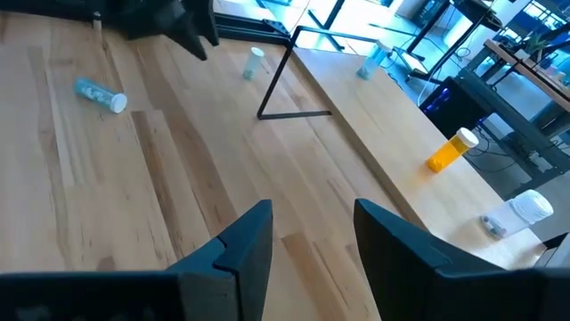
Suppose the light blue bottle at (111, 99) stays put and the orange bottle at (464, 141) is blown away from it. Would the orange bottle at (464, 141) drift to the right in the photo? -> yes
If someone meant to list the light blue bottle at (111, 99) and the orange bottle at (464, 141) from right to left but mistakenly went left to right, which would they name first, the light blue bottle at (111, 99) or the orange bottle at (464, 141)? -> the light blue bottle
